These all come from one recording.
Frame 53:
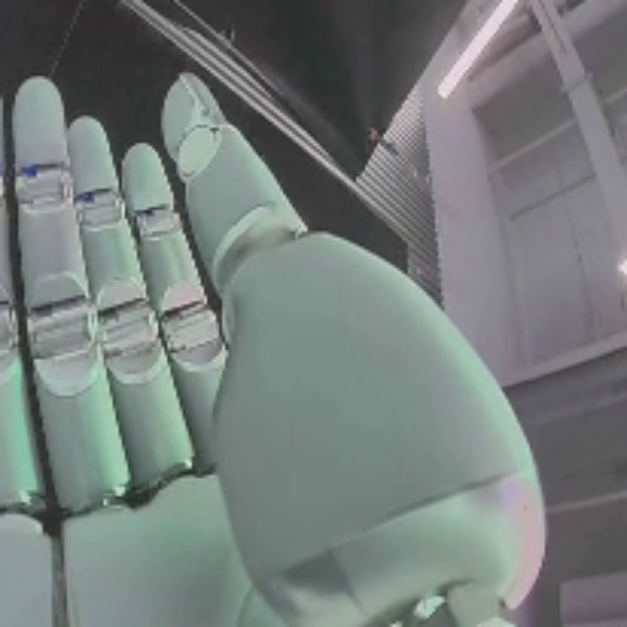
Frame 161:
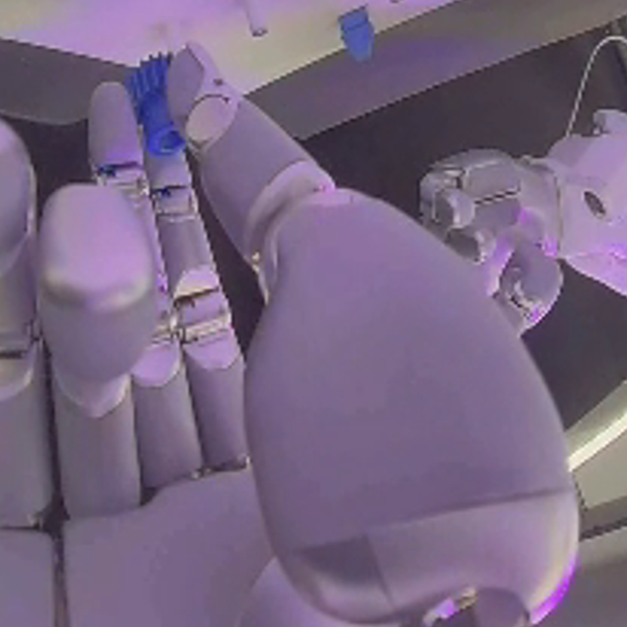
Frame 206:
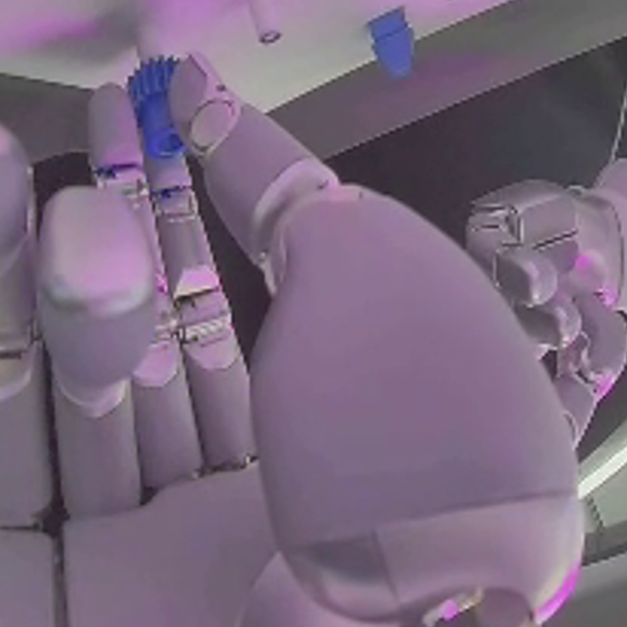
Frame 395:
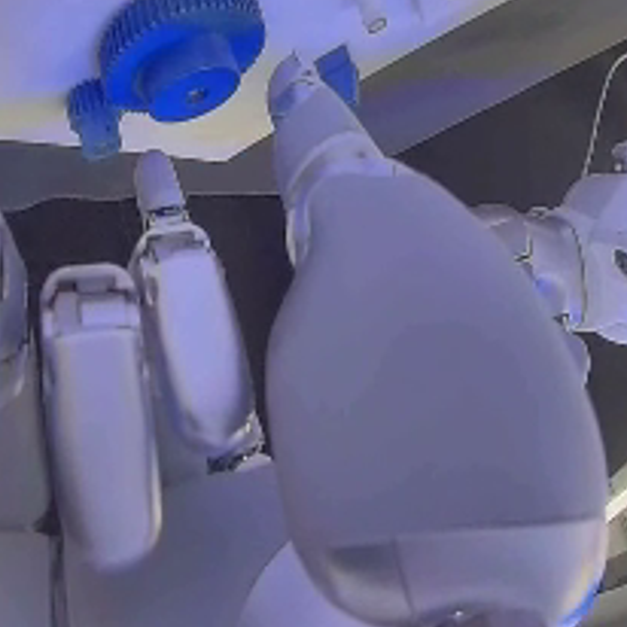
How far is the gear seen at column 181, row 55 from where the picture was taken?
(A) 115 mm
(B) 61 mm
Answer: A
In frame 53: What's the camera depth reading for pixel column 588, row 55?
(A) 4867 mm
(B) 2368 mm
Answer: B
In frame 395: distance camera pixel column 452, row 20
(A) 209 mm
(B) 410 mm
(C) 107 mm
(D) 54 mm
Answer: A
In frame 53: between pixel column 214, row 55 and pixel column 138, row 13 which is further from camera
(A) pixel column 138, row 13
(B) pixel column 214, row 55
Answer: B
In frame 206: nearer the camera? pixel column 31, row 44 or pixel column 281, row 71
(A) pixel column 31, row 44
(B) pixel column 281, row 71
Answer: A
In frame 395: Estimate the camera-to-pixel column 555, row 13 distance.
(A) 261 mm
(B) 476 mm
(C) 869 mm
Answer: A
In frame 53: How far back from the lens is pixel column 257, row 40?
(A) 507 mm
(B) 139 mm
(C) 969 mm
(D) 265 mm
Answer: C
